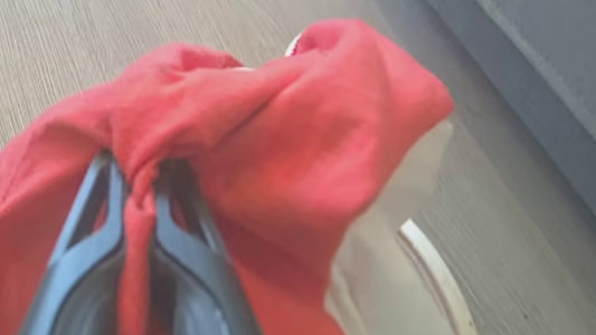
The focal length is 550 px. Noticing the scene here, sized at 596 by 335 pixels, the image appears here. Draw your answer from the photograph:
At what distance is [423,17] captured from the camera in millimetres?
588

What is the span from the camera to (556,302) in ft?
1.61

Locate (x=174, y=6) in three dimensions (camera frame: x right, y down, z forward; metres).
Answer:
(-0.122, -0.164, 0.537)

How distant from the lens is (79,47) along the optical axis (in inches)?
19.59

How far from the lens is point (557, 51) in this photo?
1.321 ft

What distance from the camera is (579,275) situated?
0.51 m

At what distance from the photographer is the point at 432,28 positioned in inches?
22.97

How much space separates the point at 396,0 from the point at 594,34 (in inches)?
9.83

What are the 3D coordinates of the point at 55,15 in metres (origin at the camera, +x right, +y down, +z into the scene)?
(-0.240, -0.152, 0.505)

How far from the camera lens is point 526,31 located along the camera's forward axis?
41.6 centimetres

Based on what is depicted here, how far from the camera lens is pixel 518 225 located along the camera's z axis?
512 millimetres

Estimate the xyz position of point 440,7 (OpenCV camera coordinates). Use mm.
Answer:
(118, -137, 496)

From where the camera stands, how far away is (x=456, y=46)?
0.58m
